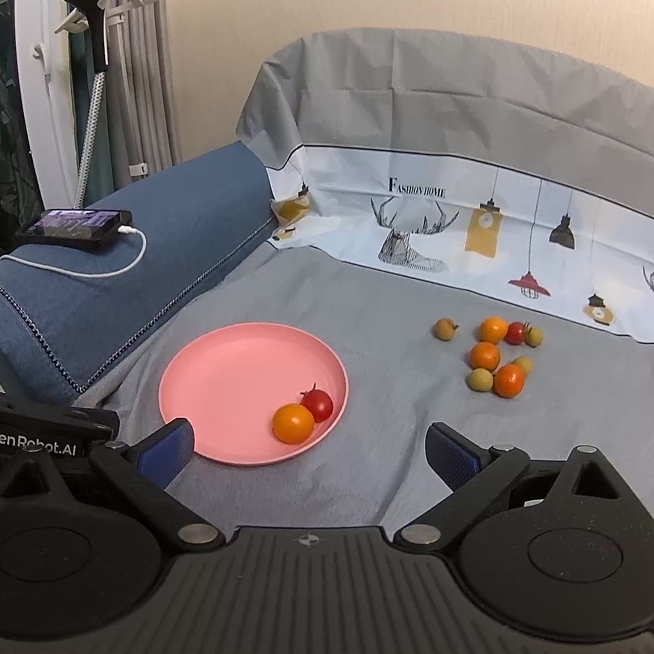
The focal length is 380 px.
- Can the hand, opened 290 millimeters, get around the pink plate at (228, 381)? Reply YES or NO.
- YES
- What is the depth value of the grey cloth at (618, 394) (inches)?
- It's about 14.8 inches away.
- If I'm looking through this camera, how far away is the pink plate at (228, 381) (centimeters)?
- Roughly 41.3 centimeters.
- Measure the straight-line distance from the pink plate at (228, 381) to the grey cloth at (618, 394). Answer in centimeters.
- Best guess: 50.4 centimeters.
